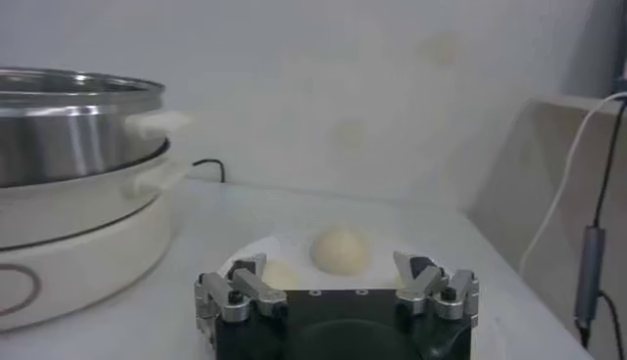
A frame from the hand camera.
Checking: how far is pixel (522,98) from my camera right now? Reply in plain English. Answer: Roughly 23.0 inches.
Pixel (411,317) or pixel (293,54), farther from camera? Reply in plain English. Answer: Pixel (293,54) is further away.
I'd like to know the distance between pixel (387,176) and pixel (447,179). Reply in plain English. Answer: It's about 4.7 inches.
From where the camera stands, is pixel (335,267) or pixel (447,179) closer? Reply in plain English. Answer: Pretty sure it's pixel (335,267).
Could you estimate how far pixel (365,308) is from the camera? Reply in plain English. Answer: The camera is 5.9 inches from pixel (365,308).
